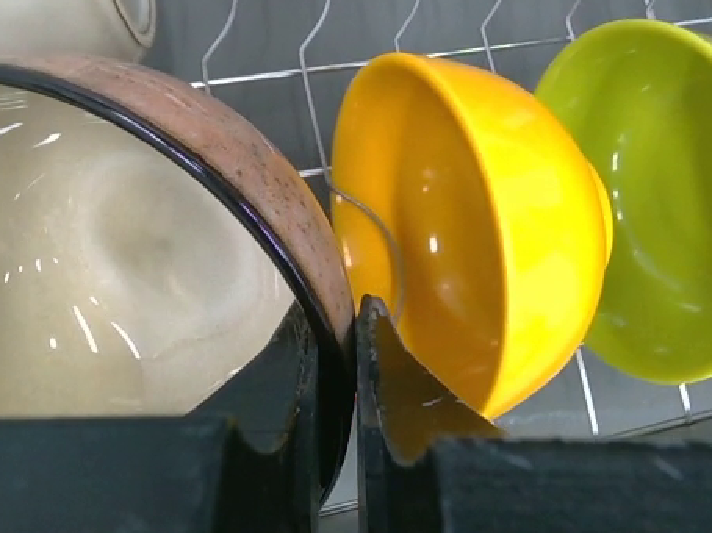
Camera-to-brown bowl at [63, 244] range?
about 0.156m
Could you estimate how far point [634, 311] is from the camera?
about 0.209m
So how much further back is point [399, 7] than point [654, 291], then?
about 0.085m
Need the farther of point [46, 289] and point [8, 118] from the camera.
point [46, 289]
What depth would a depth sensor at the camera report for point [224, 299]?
about 0.159m
